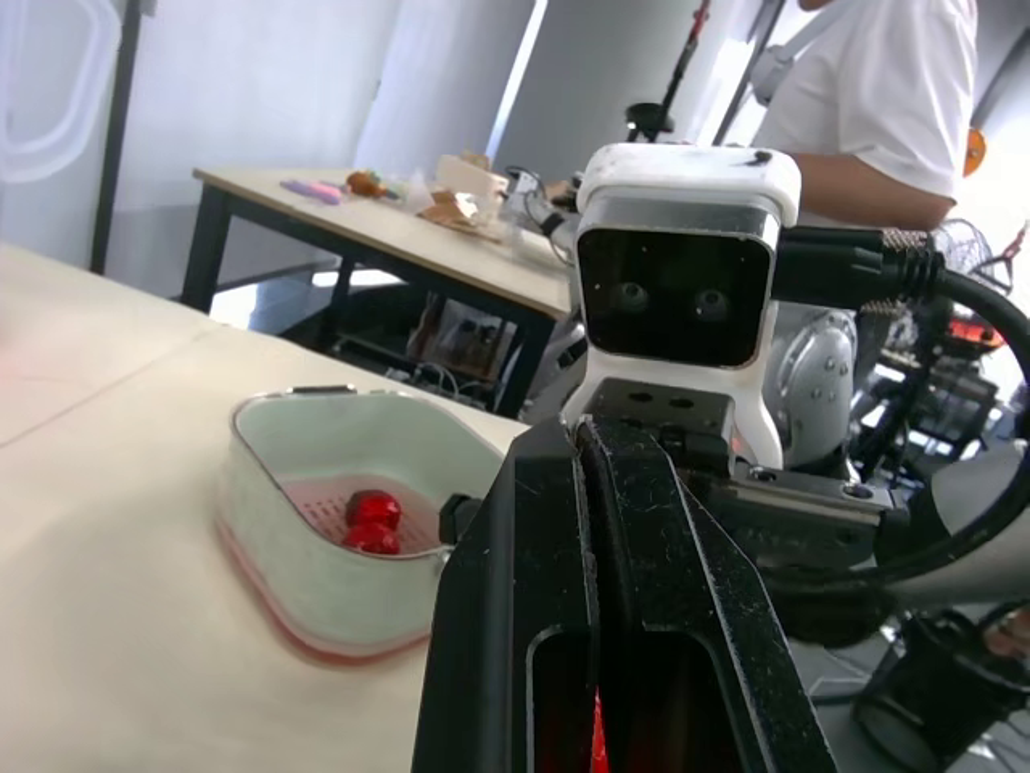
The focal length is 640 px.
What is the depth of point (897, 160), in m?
0.82
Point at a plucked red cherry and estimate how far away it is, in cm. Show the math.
Location: (370, 506)
Edges: (346, 506), (401, 511)
Apparent size = √((401 − 346)² + (511 − 506)²) = 55 px
Real size ≈ 3.3 cm
Distance = focal length × real size ÷ apparent size = 640 × 3.3 ÷ 55 = 38.4 cm
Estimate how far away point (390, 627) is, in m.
0.31
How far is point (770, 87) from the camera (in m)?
0.95
